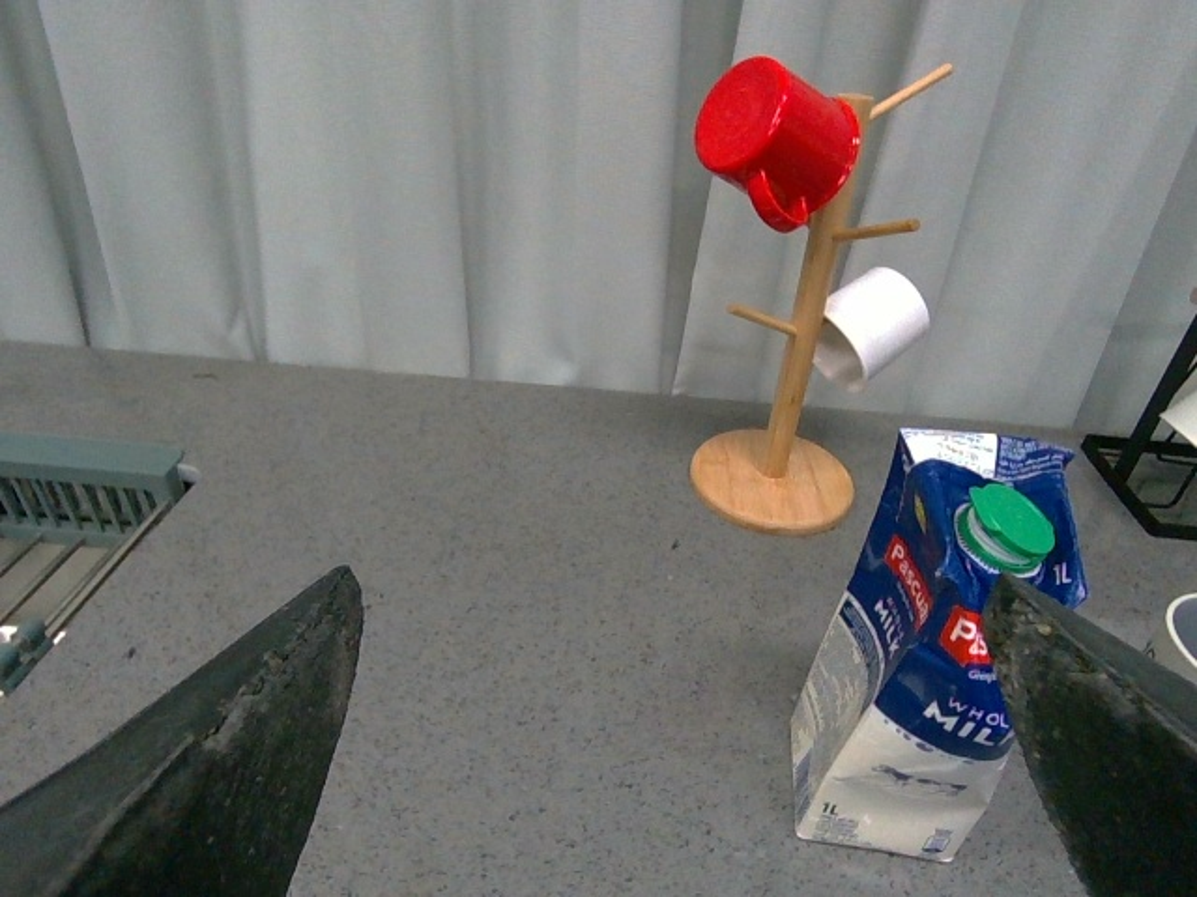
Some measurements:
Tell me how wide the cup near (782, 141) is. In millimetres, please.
92 mm
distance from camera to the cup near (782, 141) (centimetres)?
39.9 cm
